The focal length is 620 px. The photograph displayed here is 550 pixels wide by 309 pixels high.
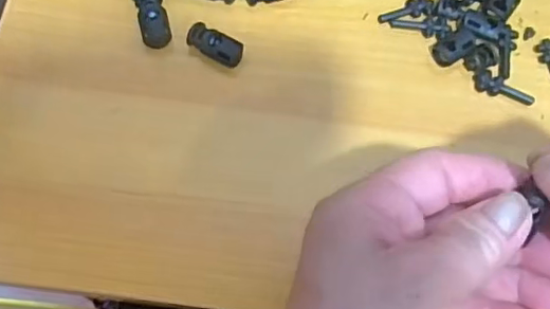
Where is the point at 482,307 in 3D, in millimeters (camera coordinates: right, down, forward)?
(78, 57, 230)

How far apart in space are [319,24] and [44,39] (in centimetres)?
13.6

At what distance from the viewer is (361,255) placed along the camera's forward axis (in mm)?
189

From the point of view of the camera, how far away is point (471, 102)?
12.00 inches

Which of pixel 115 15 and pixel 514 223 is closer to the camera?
pixel 514 223

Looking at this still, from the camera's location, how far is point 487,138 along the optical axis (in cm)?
29.8

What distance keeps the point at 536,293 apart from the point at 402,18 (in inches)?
6.17

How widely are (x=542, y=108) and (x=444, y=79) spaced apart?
0.05m

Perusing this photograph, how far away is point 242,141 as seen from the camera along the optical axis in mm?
293

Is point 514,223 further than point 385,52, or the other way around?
point 385,52

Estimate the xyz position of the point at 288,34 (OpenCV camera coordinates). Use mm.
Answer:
(7, -60, 314)

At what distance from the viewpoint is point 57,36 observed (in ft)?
1.01

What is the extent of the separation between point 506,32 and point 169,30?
168 mm

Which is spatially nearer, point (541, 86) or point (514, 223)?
point (514, 223)

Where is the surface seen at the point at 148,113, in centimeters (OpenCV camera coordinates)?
(-6.0, -1.9, 29.7)

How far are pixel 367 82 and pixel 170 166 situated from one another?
0.10m

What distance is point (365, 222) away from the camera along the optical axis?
0.654 ft

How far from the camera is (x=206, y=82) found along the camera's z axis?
1.003 ft

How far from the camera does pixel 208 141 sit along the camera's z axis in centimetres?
29.3

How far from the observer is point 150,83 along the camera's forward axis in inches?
11.99

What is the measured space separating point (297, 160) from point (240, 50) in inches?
2.47
